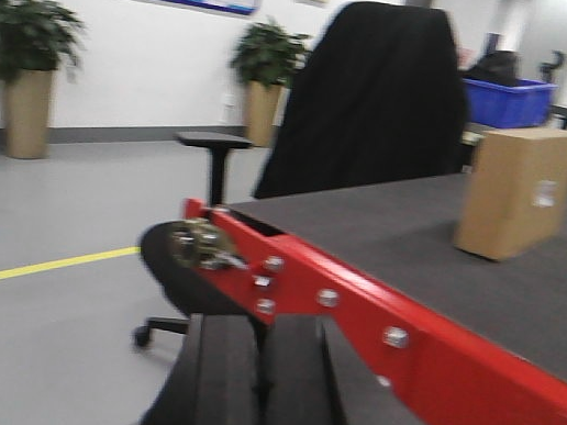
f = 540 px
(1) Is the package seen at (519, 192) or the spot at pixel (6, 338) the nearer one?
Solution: the package seen at (519, 192)
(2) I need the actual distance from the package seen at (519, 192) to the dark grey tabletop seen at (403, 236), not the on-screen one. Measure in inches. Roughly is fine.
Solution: 6 in
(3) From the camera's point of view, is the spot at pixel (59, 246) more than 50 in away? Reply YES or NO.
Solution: YES
